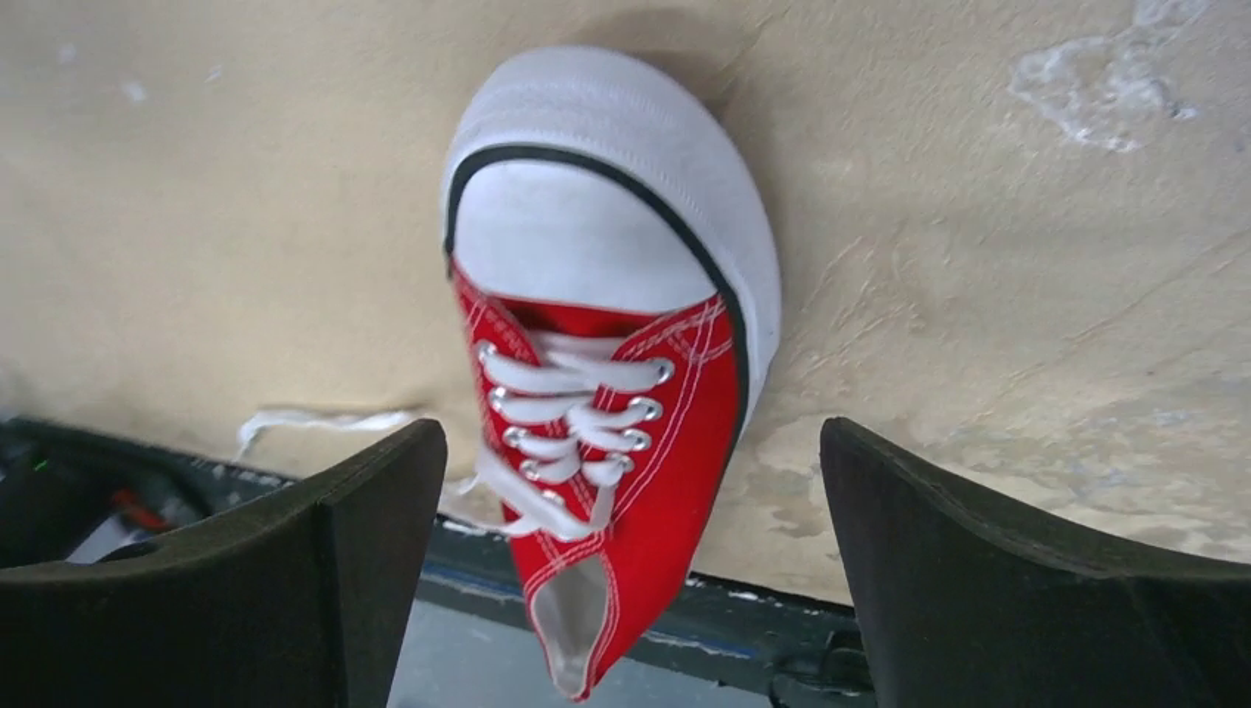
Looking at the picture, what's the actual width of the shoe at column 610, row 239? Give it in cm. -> 7.9 cm
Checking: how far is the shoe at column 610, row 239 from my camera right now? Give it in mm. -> 139 mm
